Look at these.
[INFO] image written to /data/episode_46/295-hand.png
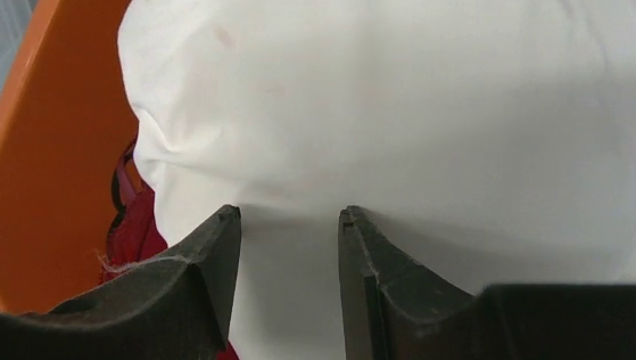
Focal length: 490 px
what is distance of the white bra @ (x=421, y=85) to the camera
12.4 centimeters

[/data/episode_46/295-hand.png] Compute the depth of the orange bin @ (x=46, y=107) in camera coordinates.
24.1 centimeters

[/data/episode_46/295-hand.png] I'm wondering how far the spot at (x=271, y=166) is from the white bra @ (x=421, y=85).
4.5 centimeters

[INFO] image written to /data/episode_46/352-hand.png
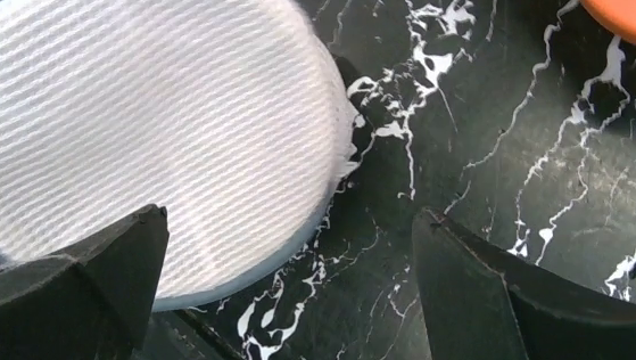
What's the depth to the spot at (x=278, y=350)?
34.3 centimeters

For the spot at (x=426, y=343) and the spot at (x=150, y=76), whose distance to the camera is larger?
the spot at (x=426, y=343)

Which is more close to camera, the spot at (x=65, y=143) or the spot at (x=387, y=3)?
the spot at (x=65, y=143)

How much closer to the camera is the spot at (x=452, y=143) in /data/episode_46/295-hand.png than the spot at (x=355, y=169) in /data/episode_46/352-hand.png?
21.0 centimeters

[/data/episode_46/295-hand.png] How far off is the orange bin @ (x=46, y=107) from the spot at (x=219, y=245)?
17.6 centimeters

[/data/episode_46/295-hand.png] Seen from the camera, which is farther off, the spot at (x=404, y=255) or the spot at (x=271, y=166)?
the spot at (x=271, y=166)

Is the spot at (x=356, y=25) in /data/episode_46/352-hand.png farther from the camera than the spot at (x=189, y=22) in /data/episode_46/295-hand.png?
yes

